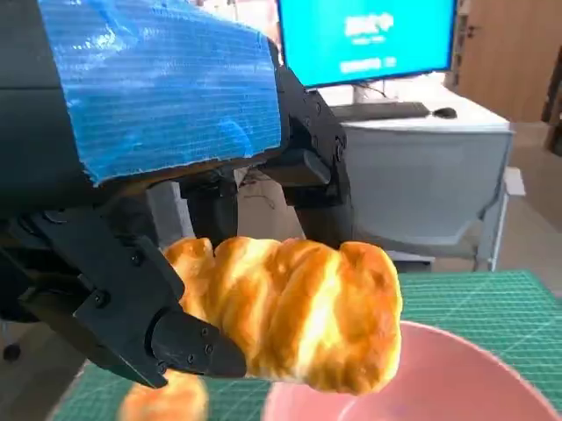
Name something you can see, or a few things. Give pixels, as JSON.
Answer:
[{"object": "bread", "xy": [290, 310]}]

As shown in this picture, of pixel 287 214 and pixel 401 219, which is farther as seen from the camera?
pixel 287 214

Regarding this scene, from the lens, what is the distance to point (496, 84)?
11.246 feet

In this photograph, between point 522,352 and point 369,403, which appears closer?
point 369,403

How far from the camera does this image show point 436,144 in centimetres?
90.1

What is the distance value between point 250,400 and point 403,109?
1141mm

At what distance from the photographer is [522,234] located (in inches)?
75.33

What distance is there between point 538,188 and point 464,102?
5.201 ft

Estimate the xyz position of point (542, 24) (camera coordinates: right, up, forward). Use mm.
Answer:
(2318, 1660, 3022)

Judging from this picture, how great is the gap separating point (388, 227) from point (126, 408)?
0.942 metres

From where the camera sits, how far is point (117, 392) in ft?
1.186

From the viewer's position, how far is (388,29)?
1.122 meters

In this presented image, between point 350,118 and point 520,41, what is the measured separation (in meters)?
3.086

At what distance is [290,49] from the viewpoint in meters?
1.116

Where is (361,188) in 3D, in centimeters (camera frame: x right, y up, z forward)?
(25.6, 7.7, 108.4)

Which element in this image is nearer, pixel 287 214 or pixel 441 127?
pixel 441 127

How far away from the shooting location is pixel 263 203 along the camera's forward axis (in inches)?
97.03

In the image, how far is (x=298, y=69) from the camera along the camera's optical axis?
45.07 inches
